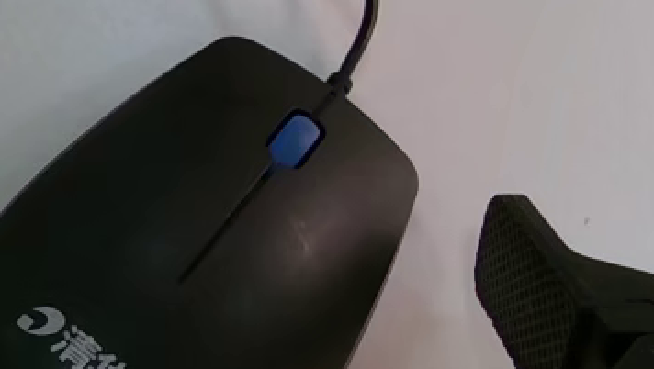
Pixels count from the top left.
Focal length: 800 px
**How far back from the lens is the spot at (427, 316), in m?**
0.184 m

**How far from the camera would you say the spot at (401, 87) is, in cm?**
20.6 cm

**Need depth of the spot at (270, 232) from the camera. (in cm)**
13.4 cm

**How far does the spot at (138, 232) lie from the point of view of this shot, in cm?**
12.7 cm

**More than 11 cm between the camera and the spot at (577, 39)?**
Yes

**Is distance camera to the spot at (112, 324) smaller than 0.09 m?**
No

